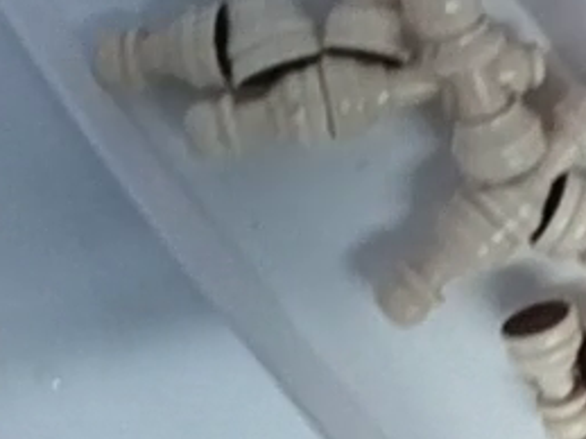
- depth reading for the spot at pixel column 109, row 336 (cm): 16.0
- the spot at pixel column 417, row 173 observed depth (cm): 14.7
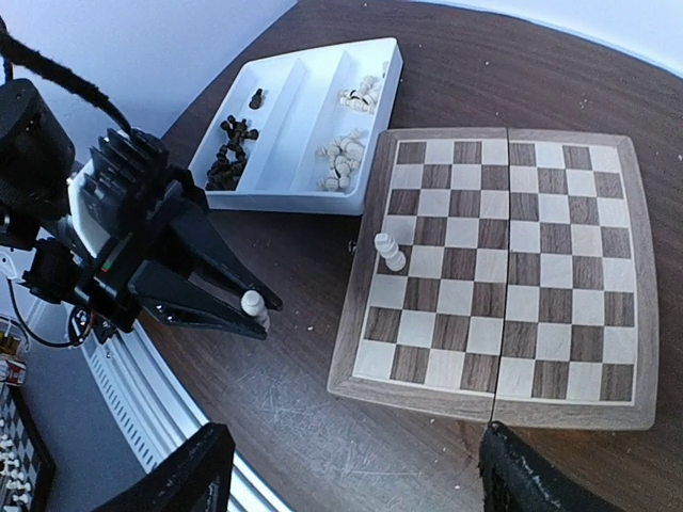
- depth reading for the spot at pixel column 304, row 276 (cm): 38.5
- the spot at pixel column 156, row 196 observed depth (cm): 18.8
